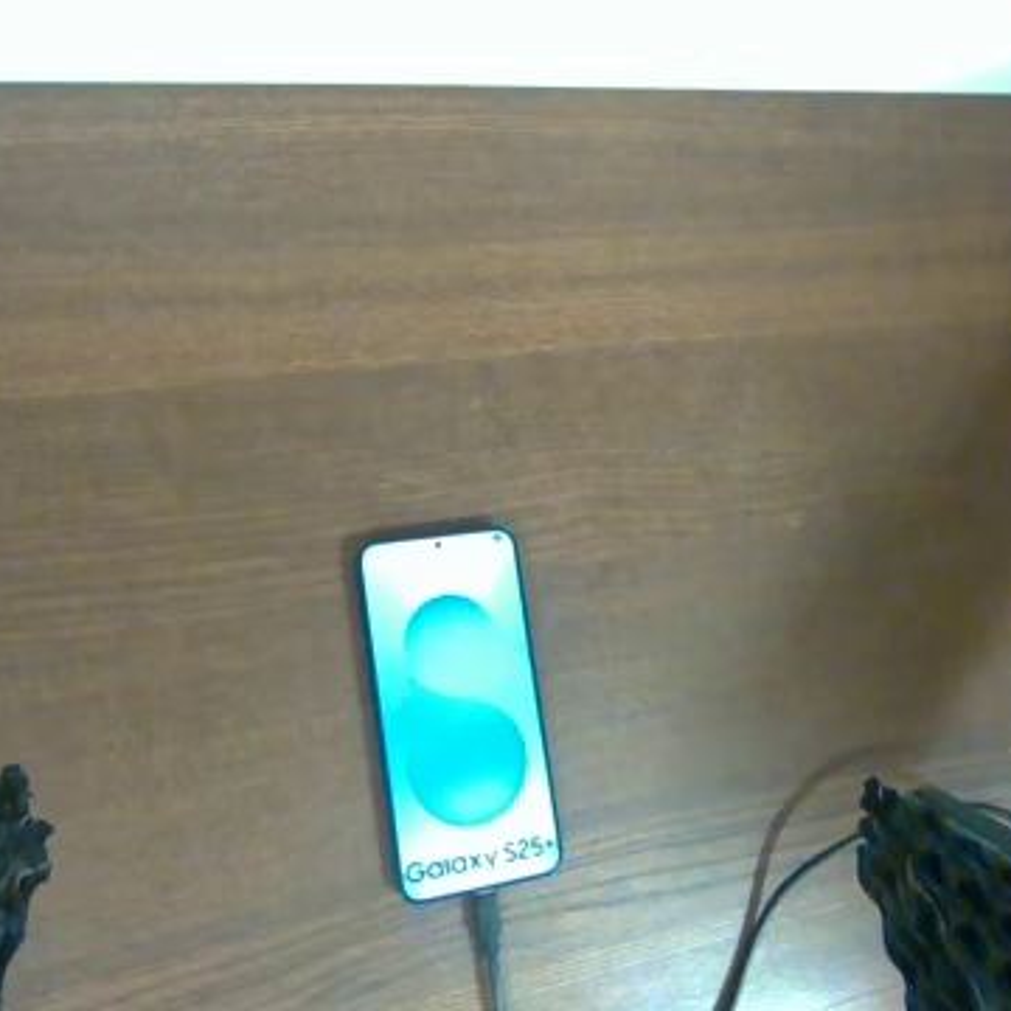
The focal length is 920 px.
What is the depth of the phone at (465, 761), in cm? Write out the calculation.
Physical span ≈ 15.8 cm
Endpoints: (434, 535), (483, 888)
Apparent span = √((483 − 434)² + (888 − 535)²) = 356 px
Distance = focal length × physical span / apparent span = 920 × 15.8 / 356 = 40.8 cm
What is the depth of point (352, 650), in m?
0.411
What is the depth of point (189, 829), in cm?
38.0
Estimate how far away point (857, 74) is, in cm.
53.6
